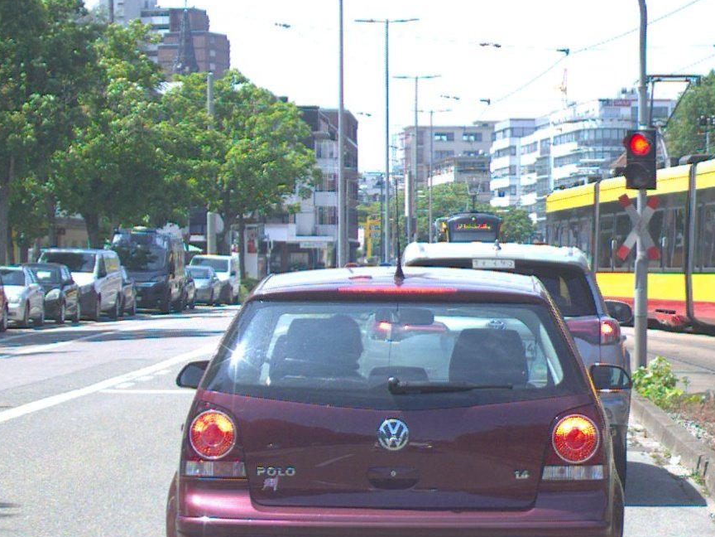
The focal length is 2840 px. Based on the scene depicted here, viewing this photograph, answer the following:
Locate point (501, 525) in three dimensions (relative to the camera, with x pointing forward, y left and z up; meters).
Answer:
(9.48, -0.48, -0.86)

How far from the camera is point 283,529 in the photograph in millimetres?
9544

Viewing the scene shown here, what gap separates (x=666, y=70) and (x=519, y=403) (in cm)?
2578

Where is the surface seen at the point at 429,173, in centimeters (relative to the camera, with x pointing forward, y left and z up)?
(7361, -185, 244)

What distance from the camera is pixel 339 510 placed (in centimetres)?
958

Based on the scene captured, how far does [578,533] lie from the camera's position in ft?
31.3

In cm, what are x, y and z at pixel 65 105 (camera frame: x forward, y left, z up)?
(7636, 780, 432)

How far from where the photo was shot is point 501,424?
31.4 ft

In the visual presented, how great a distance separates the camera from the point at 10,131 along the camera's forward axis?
224 ft

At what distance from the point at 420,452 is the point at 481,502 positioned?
264mm

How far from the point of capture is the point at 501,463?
9566mm

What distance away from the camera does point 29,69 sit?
228 ft

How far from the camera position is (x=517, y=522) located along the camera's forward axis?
31.3ft

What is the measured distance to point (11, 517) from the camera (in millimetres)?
16421
